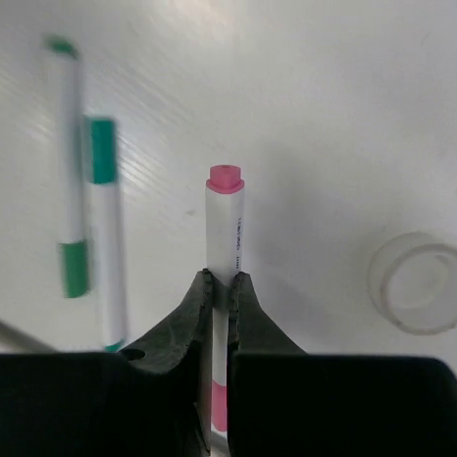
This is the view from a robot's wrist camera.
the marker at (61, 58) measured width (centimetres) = 1.3
